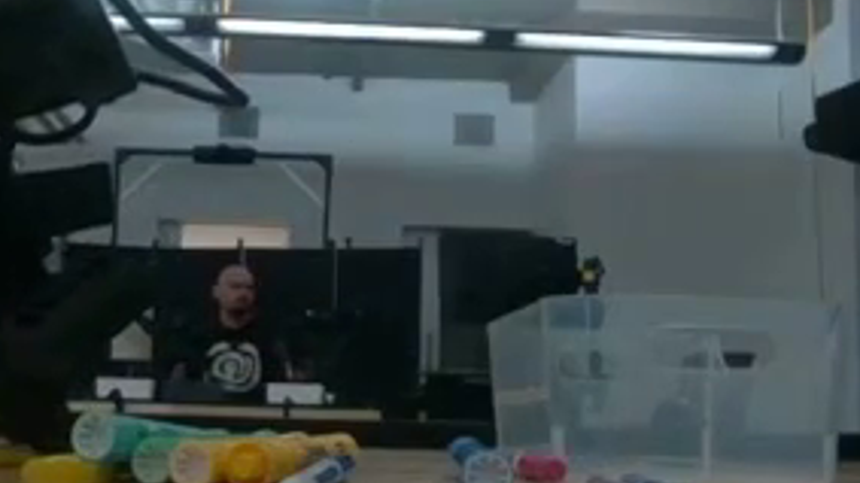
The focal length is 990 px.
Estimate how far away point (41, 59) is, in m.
0.37
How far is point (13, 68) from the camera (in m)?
0.37
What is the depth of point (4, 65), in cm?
36.9
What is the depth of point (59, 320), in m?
0.35
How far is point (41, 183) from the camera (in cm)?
42.4
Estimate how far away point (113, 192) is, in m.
0.45
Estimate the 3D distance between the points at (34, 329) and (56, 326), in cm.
0.7
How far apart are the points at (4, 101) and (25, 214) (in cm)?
5.1
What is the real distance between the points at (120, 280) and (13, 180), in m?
0.08
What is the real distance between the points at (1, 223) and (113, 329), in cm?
8.2
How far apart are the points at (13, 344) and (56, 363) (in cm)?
1.7
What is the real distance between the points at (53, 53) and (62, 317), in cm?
10.0
